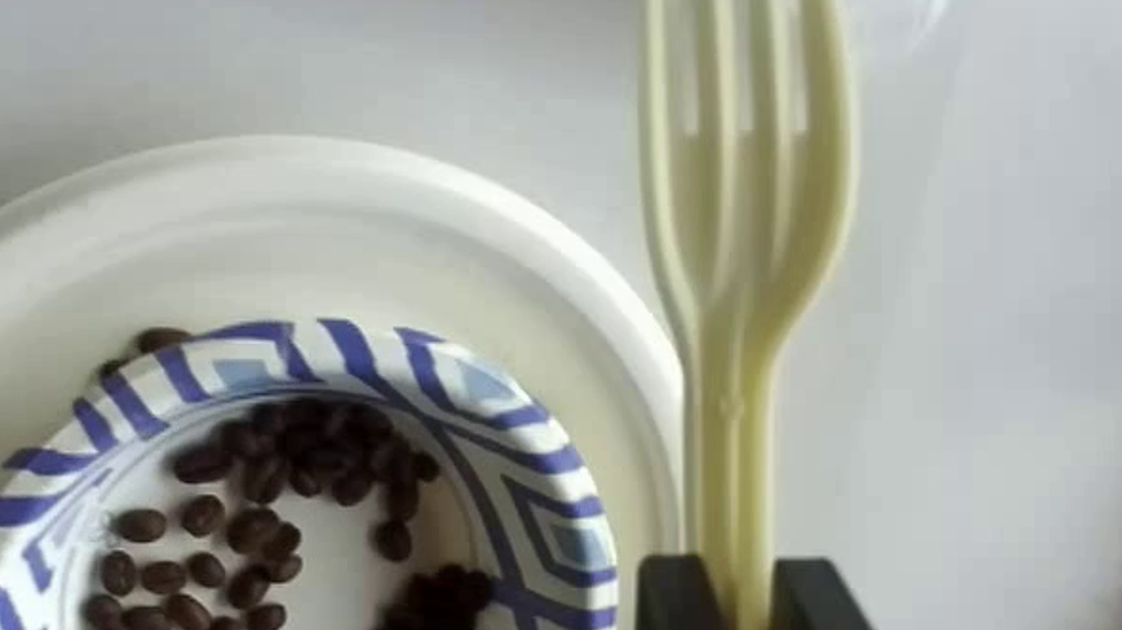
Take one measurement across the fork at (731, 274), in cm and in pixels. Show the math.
Real size ≈ 2.1 cm
Edge pixels: (655, 274), (827, 274)
Apparent size = 827 − 655 = 172 px
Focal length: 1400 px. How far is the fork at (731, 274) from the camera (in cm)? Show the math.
Depth = focal length × real size ÷ apparent size = 1400 × 2.1 ÷ 172 = 17.1 cm
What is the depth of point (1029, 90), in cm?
35.7
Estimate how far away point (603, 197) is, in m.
0.325
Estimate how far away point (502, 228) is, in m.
0.307
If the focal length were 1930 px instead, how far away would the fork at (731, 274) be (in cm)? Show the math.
Depth = focal length × real size ÷ apparent size = 1930 × 2.1 ÷ 172 = 23.6 cm
